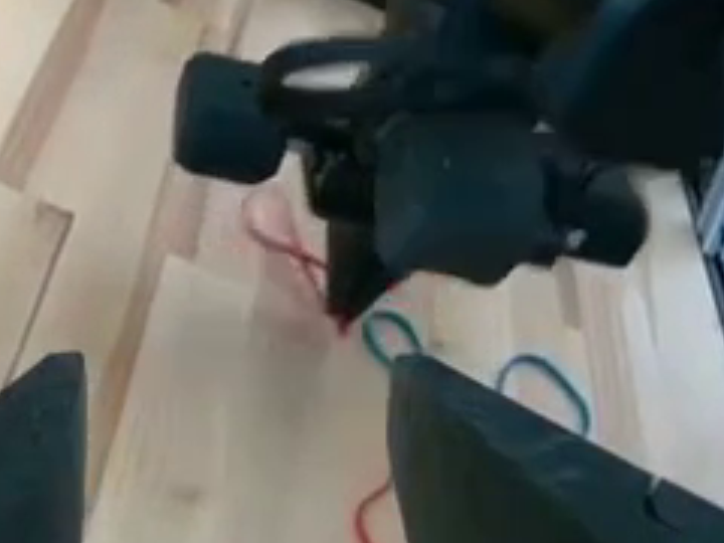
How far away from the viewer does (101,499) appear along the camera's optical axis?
0.341 m

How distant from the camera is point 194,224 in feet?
1.470

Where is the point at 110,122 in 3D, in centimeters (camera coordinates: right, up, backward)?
(-12.3, 7.3, -46.2)

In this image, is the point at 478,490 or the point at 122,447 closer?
the point at 478,490

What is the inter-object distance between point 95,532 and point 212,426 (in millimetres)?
70

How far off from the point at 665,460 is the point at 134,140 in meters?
0.297

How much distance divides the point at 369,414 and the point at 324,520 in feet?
0.195

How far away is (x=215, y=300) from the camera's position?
0.427 m

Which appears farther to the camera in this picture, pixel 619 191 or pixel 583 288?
pixel 583 288

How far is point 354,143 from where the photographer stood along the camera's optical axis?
36.5 cm

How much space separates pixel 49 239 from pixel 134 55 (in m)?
0.145

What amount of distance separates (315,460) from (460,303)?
13.9 centimetres

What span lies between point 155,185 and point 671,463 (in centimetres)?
27.9

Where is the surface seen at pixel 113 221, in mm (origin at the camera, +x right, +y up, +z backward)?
(-111, 22, -424)

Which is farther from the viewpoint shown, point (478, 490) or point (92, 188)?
point (92, 188)

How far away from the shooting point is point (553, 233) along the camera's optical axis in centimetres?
33.5

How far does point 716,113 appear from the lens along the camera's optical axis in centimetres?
29.2

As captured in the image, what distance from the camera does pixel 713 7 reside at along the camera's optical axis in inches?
10.67

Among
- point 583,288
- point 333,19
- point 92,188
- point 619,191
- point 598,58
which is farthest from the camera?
point 333,19

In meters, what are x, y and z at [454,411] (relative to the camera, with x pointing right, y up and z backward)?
(0.008, -0.013, -0.093)

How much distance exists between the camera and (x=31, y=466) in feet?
0.243

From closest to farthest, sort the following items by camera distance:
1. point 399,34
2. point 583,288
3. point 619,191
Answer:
point 399,34 < point 619,191 < point 583,288

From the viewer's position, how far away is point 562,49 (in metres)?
0.277
